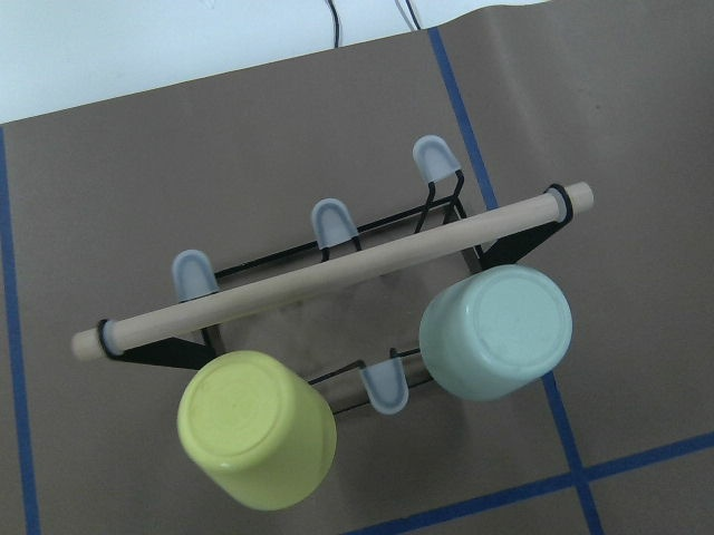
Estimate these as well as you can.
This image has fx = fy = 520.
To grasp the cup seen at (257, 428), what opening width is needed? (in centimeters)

6.1

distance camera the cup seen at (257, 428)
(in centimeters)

23.5

